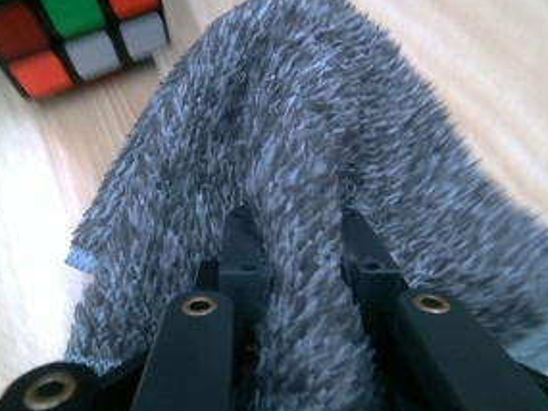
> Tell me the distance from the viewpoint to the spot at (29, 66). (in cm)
13.3 centimeters
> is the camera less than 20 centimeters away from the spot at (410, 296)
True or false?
true
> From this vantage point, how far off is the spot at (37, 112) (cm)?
15.1 centimeters
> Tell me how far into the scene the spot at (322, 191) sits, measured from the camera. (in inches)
3.3 inches
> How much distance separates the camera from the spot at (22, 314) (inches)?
4.6 inches
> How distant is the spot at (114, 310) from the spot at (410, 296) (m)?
0.060 meters
